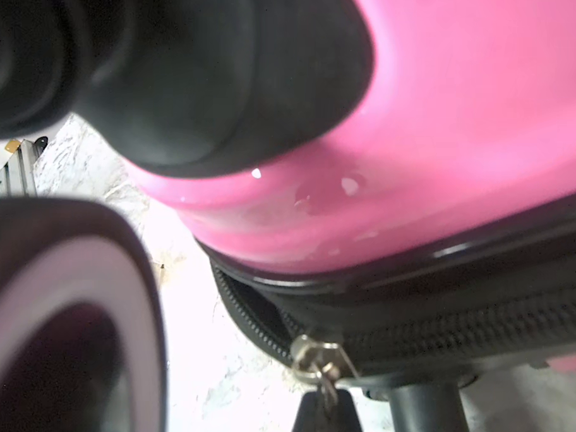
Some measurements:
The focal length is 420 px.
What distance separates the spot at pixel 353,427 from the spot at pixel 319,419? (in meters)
roughly 0.007m
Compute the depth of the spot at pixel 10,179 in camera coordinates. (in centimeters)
roughly 63.4cm
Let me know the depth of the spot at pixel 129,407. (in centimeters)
roughly 8.5cm
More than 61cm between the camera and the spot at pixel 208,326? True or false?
false
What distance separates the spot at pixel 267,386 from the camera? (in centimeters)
roughly 24.0cm
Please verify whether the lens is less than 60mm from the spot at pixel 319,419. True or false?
false
